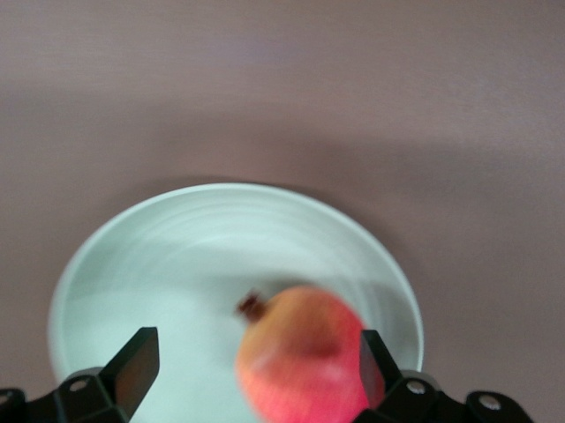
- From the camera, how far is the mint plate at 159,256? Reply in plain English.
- The distance between the lens and the mint plate at 159,256 is 8 inches.
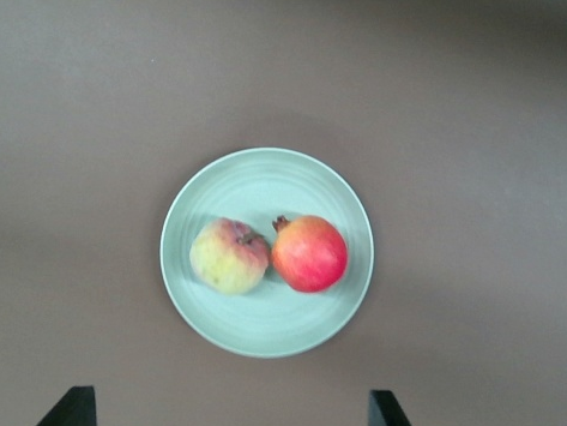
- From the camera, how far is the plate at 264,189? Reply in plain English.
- The distance between the lens and the plate at 264,189 is 20 inches.
